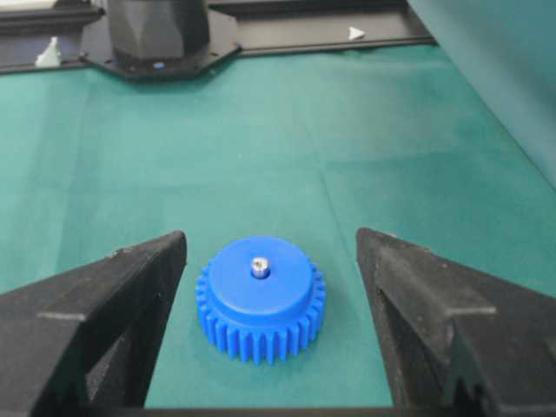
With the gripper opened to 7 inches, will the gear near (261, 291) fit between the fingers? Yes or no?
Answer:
yes
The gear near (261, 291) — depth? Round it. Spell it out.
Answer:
fifteen inches
